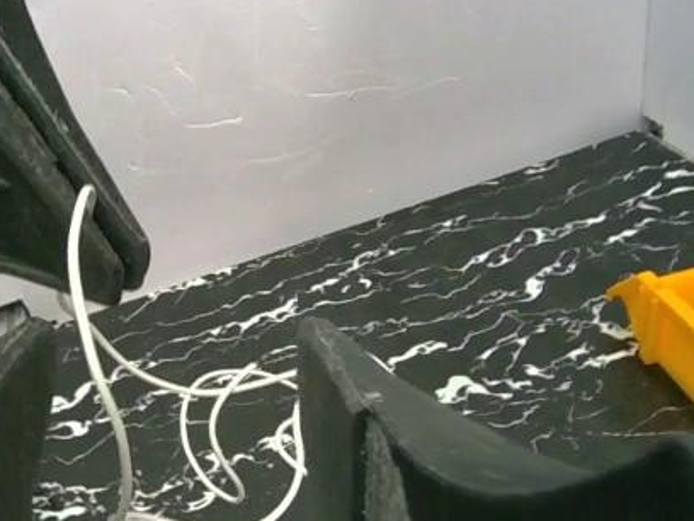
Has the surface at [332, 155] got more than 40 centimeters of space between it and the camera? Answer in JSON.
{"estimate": true}
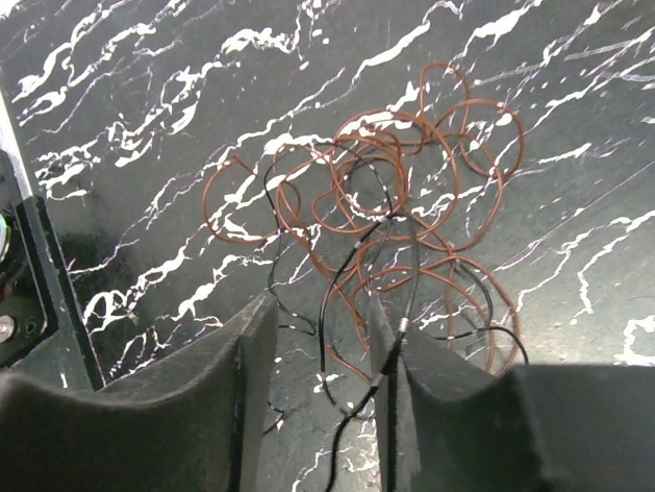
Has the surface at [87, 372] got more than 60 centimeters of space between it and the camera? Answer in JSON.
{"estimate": false}
